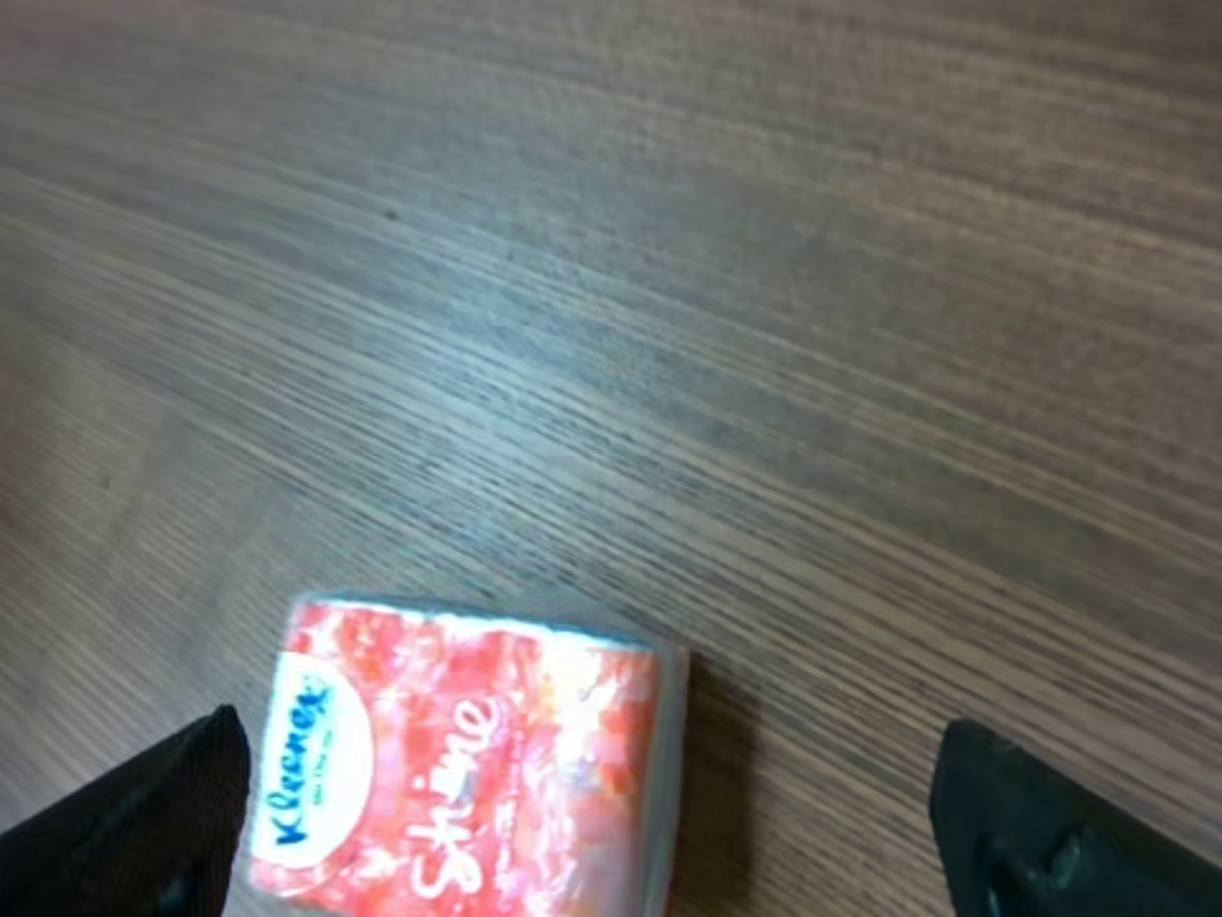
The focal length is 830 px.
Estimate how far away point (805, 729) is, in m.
0.14
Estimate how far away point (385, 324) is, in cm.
19.6
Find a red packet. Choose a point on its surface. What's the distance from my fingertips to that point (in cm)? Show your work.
Where the fingertips would meet: at (589, 759), depth ≈ 9.5 cm
Red packet: at (472, 752), depth ≈ 13.6 cm
Forward = object depth - fingertip depth = 13.6 - 9.5 = 4.1 cm
Right of the fingertips ≈ -1.9 cm
Down from the fingertips ≈ 1.4 cm
Straight-line distance = √(forward² + right² + down²) = √(4.1² + (-1.9)² + 1.4²) = 4.7 cm
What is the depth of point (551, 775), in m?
0.13
